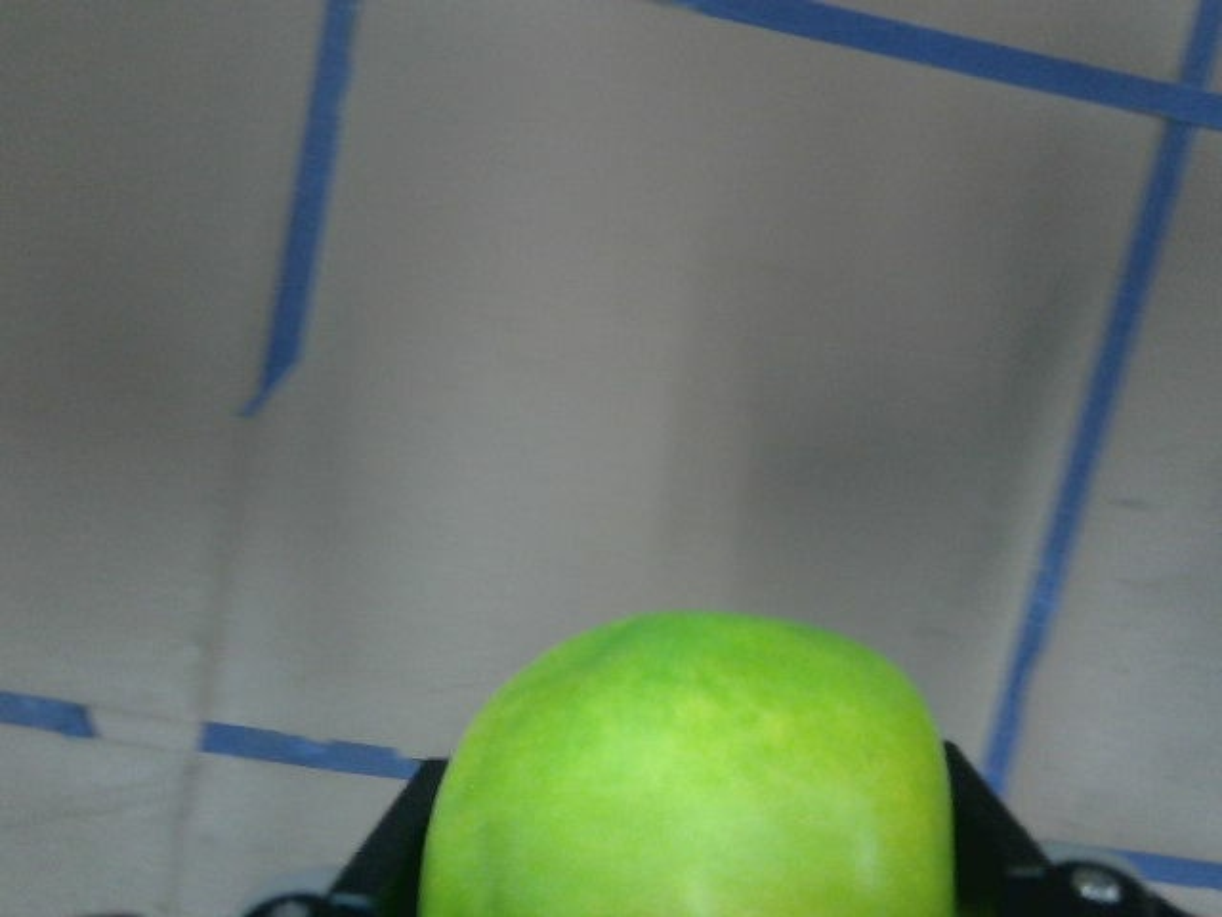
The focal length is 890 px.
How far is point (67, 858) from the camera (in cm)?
27.2
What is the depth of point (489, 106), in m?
0.248
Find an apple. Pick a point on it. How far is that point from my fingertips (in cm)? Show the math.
Where the fingertips would meet: pixel (680, 778), depth ~ 16.0 cm
Apple: pixel (680, 763), depth ~ 12.8 cm
Ahead = object depth - fingertip depth = 12.8 - 16.0 = -3.2 cm
Right of the fingertips ~ -0.2 cm
Down from the fingertips ~ -1.4 cm
Straight-line distance = sqrt(ahead**2 + right**2 + down**2) = sqrt((-3.2)**2 + (-0.2)**2 + (-1.4)**2) = 3.5 cm
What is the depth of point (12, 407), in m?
0.252
